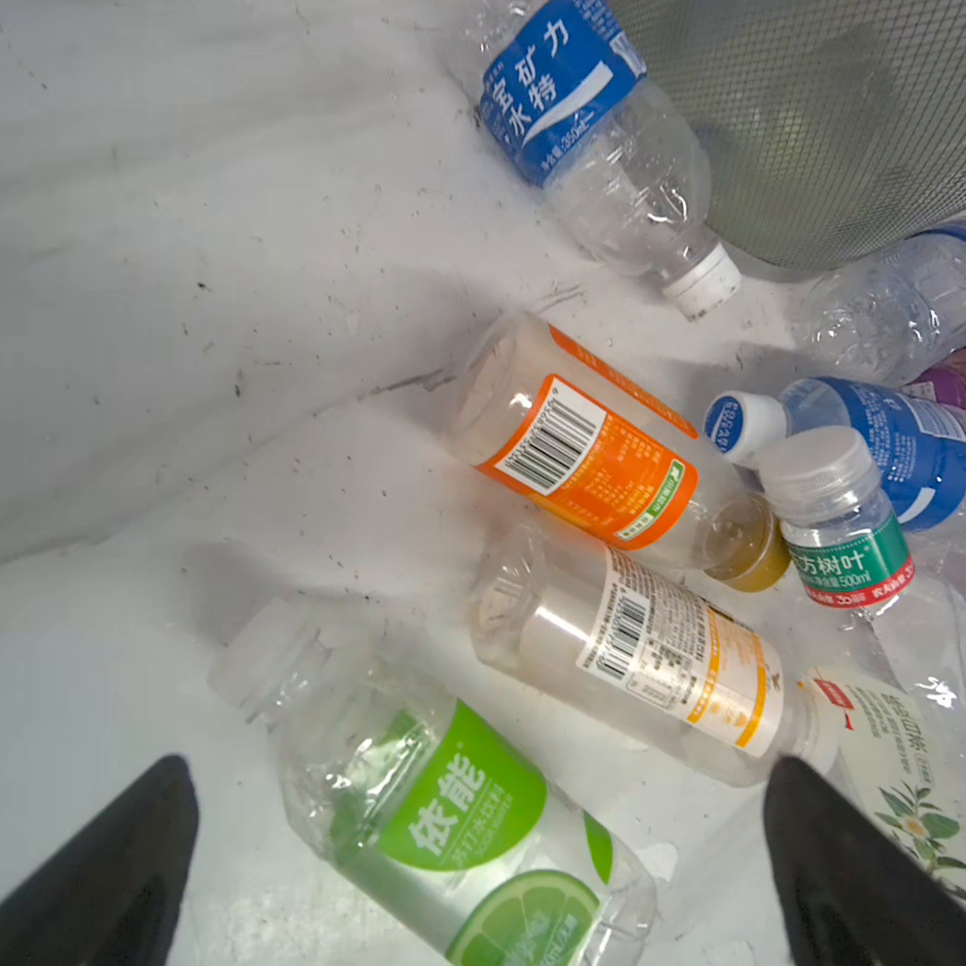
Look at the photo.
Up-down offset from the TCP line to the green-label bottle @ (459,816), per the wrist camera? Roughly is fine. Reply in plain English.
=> Estimate: 9 centimeters down.
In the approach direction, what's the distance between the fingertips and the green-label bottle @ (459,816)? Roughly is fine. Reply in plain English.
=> Close to 6 centimeters.
